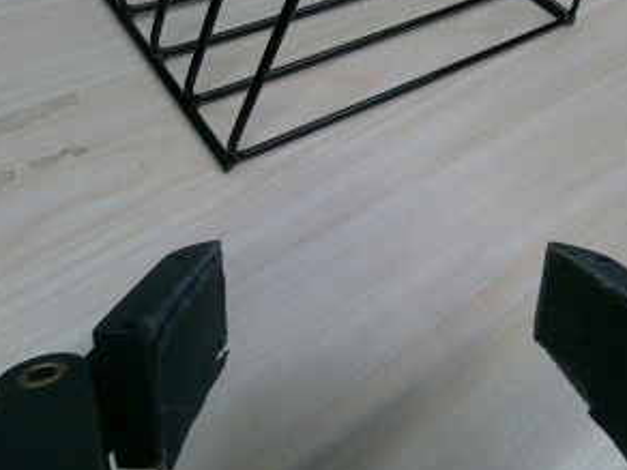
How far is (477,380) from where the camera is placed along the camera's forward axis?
13.3 centimetres

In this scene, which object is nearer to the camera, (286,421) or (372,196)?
(286,421)

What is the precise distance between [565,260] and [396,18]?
17.7 centimetres

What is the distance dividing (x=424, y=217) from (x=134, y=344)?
117 mm

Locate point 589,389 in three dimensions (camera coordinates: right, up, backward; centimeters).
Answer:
(4.9, -2.8, -8.0)

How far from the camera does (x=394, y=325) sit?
141 mm

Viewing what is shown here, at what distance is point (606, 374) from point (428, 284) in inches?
2.97

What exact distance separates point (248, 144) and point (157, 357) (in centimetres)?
11.9

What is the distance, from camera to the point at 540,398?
0.131 m

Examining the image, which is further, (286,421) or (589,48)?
(589,48)

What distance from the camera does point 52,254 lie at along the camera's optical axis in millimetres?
148

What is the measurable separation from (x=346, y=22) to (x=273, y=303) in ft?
0.478

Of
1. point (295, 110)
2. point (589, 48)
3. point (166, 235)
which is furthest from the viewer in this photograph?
point (589, 48)

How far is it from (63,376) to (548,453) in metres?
0.122

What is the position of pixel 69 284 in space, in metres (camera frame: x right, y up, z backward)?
(-0.073, -0.015, -0.143)

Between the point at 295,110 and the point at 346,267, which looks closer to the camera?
the point at 346,267

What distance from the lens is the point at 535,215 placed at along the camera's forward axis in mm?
165

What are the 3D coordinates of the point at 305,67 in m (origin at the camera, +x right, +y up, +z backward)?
(-0.003, 0.071, -0.201)

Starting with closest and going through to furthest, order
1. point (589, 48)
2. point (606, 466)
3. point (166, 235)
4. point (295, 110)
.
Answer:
point (606, 466) < point (166, 235) < point (295, 110) < point (589, 48)

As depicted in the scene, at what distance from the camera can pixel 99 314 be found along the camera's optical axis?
138mm

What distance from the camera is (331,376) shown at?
13.2 cm

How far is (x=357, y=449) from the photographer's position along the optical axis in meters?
0.122

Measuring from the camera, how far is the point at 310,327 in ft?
0.458
